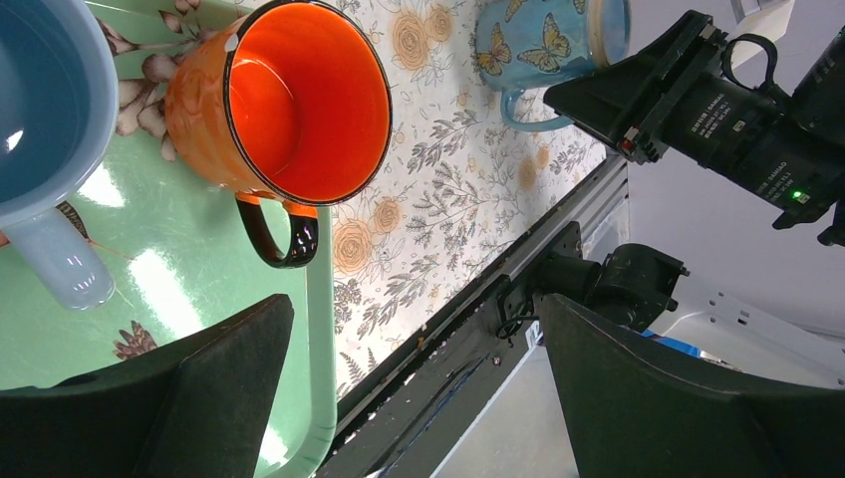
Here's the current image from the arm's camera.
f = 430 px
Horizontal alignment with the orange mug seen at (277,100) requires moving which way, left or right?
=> For alignment with the orange mug seen at (277,100), the direction of travel is left.
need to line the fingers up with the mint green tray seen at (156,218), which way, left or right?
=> The mint green tray seen at (156,218) lies to the gripper's left.
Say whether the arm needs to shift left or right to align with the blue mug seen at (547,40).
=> For alignment with the blue mug seen at (547,40), the direction of travel is right.
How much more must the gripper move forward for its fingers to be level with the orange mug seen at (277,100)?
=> The approach-axis offset between the TCP and the orange mug seen at (277,100) is 15.0 cm.
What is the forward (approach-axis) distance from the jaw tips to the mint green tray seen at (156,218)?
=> Counting only the direction the gripper points, the mint green tray seen at (156,218) is ahead of the jaw tips by 7.3 cm.
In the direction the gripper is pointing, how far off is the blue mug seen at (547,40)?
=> Looking down the gripper's axis, the fingertips are behind the blue mug seen at (547,40) by 27.6 cm.
